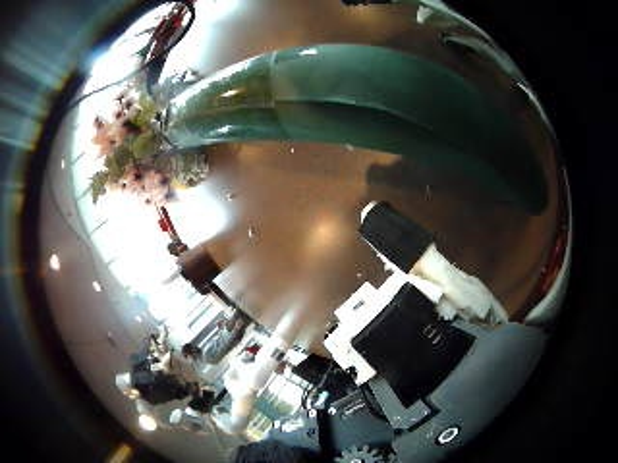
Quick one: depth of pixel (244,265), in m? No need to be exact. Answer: 0.24 m
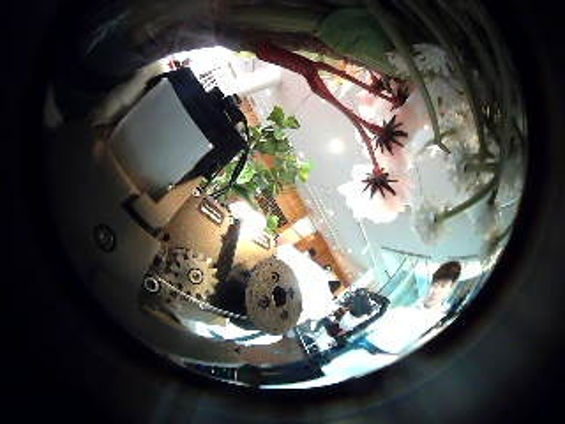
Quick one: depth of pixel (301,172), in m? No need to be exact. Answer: 2.18 m
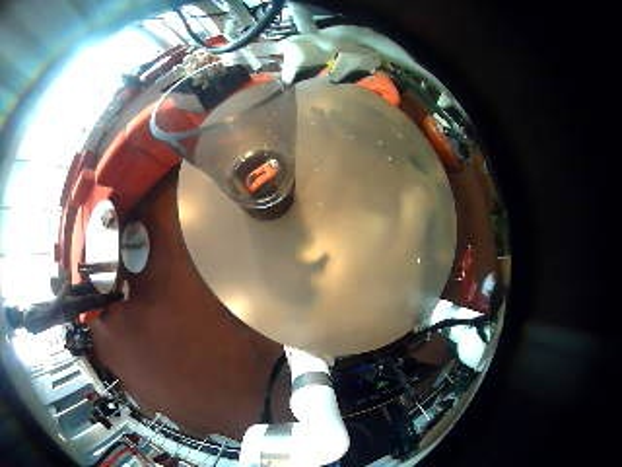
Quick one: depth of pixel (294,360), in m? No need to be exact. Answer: 0.32 m
